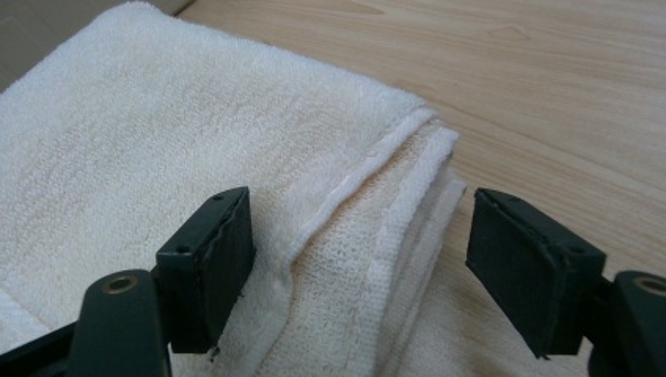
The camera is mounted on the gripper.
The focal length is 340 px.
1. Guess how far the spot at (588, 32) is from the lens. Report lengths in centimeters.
About 17.2 centimeters from the camera.
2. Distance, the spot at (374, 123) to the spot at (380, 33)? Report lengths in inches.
Roughly 5.0 inches.
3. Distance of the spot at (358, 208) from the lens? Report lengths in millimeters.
I'd say 84 millimeters.
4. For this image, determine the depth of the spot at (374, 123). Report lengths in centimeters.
Around 9.3 centimeters.
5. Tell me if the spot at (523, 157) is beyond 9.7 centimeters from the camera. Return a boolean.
true
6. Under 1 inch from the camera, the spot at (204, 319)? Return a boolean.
false
